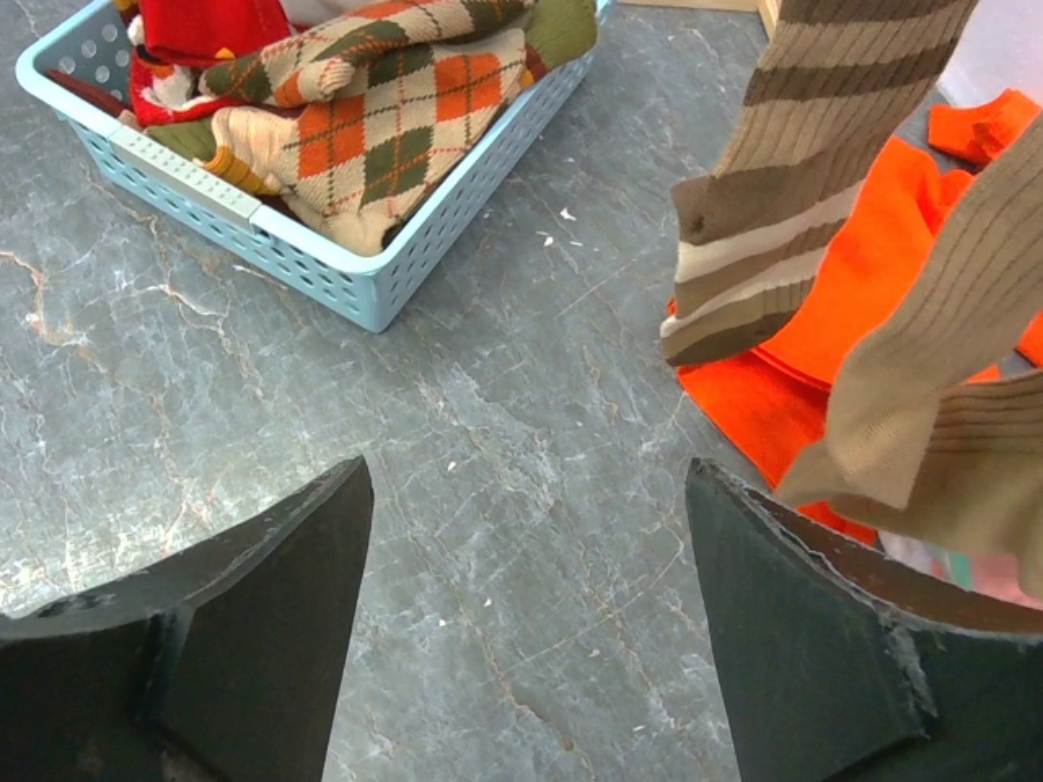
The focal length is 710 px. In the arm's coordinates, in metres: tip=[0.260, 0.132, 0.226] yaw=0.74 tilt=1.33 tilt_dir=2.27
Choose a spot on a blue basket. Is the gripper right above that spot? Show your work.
Blue basket: at (359, 285)
Spot straight below the gripper: (450, 613)
Gap right in the picture ≈ -0.056 m
Gap up in the picture ≈ 0.142 m
Picture right, in the arm's axes = (cos(yaw), sin(yaw)) = (cos(0.74), sin(0.74)) = (0.738, 0.674)
Picture up, in the arm's axes = (-sin(yaw), cos(yaw)) = (-0.674, 0.738)
Move = gap right * picture right + gap up * picture up = -0.056 * (0.738, 0.674) + 0.142 * (-0.674, 0.738) = (-0.137, 0.067) m
Goal = tip + move = (0.260, 0.132) + (-0.137, 0.067) = (0.123, 0.199) m
Length of the move = sqrt((-0.137)^2 + 0.067^2) = 0.153 m
Lined up (within 0.02 m)? 0.153 >= 0.02, so no
